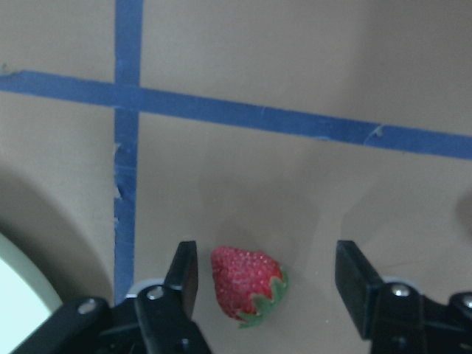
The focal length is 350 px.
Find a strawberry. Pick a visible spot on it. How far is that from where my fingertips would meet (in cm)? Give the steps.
Where the fingertips would meet: pixel (266, 259), depth ≈ 15.9 cm
Strawberry: pixel (251, 283), depth ≈ 15.0 cm
Ahead = object depth − fingertip depth = 15.0 − 15.9 = -0.9 cm
Right of the fingertips ≈ -0.7 cm
Down from the fingertips ≈ 0.8 cm
Distance = √(ahead² + right² + down²) = √((-0.9)² + (-0.7)² + 0.8²) = 1.4 cm
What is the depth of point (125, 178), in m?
0.15
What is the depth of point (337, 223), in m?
0.15
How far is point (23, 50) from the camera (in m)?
0.13
